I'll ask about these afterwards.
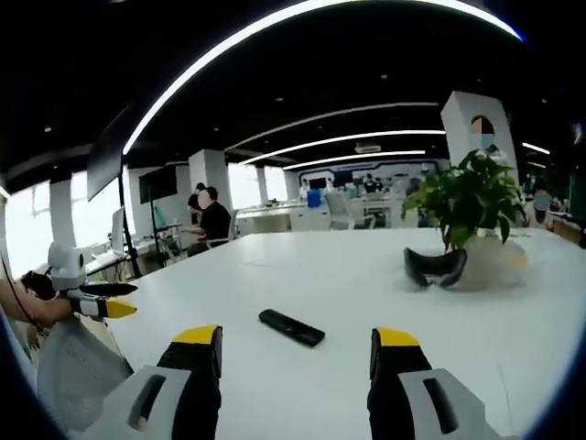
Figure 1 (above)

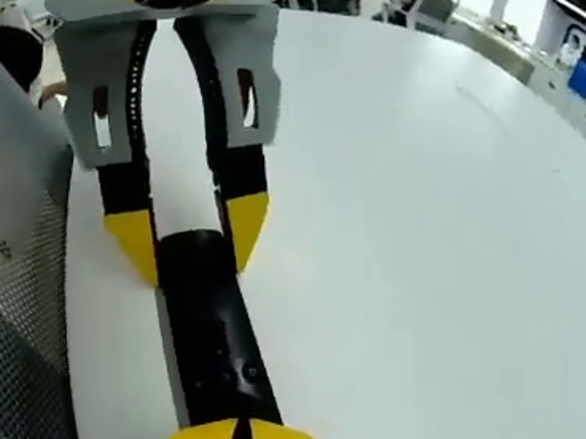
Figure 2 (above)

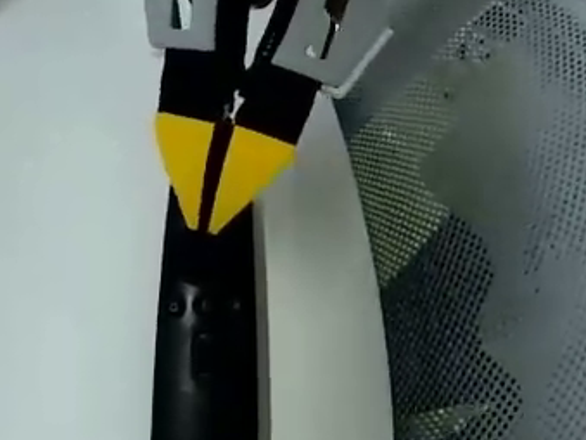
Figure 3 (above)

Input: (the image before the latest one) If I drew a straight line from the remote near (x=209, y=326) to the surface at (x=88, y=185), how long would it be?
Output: 15 centimeters.
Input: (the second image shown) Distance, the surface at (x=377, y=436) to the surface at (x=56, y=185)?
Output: 26 centimeters.
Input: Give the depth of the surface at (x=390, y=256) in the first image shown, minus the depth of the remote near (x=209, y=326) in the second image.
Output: 48 centimeters.
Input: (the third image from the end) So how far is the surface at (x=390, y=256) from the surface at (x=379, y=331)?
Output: 61 centimeters.
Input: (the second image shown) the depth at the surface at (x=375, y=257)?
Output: 21 centimeters.
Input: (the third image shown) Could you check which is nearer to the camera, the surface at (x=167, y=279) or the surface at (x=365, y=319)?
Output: The surface at (x=167, y=279).
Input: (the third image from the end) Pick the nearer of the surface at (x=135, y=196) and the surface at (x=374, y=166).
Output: The surface at (x=135, y=196).
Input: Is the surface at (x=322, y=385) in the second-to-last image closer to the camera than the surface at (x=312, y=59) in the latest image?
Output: No.
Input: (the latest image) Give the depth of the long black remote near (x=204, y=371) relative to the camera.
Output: 11 centimeters.
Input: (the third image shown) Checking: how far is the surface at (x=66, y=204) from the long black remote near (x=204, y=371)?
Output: 11 centimeters.
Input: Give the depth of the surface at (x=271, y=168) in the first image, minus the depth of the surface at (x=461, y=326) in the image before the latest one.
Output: 504 centimeters.
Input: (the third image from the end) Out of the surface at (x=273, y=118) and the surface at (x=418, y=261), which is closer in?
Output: The surface at (x=418, y=261).
